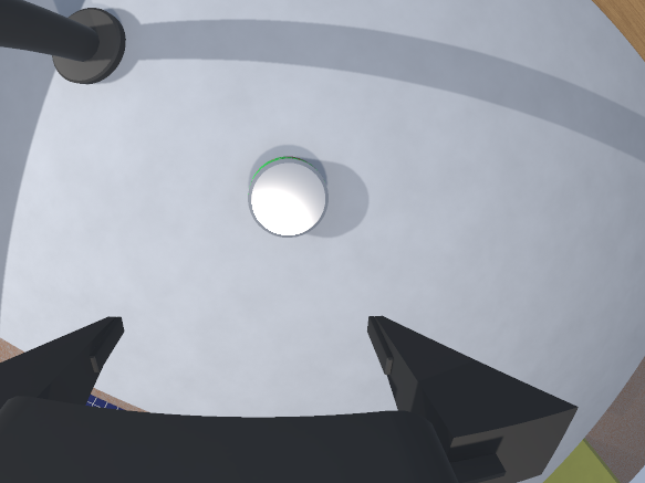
What's the range from the camera to the can at (288, 197) (cm)? Digits only.
Answer:
39.5
Which of the spot at pixel (143, 337) and the spot at pixel (549, 371) is at the front, depth-wise?
Answer:
spot at pixel (143, 337)
Need depth of the spot at pixel (174, 22) from the camera. (in cm) Digits only.
Answer:
35.2
The spot at pixel (352, 100) to the can at (288, 197), how far (cm)? Digits only.
Answer:
13.1
